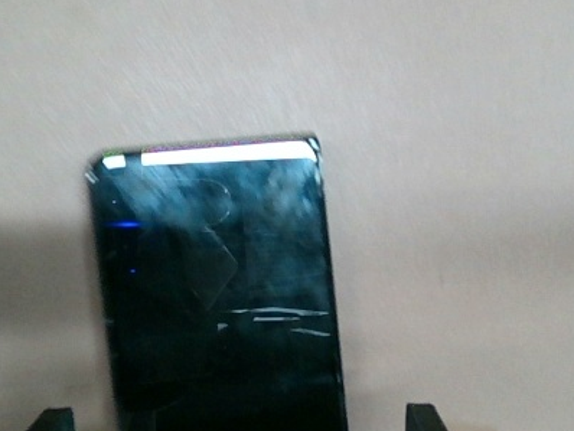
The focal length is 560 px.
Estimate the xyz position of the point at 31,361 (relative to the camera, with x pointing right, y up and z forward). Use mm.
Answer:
(-78, -44, 168)

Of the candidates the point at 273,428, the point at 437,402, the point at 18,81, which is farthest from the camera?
the point at 437,402

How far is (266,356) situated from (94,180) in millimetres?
78

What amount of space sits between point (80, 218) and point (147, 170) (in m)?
0.03

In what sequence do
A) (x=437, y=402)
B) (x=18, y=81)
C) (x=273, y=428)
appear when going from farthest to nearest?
(x=437, y=402), (x=273, y=428), (x=18, y=81)

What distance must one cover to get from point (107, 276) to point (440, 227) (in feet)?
0.38

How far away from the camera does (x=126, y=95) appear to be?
172 millimetres

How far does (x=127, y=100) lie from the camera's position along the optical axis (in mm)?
172

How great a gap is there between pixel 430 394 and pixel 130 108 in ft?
0.48

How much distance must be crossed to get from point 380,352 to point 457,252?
1.83 inches

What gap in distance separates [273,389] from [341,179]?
7.4 cm

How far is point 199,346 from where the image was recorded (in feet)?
0.59

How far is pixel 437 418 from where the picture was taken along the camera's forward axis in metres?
0.14

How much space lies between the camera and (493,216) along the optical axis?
210 millimetres

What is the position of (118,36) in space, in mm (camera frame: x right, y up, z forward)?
(-52, 55, 170)

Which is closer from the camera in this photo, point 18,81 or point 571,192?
point 18,81

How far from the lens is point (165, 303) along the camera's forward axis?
0.575 ft

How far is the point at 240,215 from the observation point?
18.0cm

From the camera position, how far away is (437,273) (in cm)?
20.5

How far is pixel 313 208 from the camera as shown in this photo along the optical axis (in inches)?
7.31

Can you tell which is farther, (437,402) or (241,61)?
(437,402)

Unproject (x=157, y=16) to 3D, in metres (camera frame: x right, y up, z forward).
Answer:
(-0.040, 0.062, 0.173)
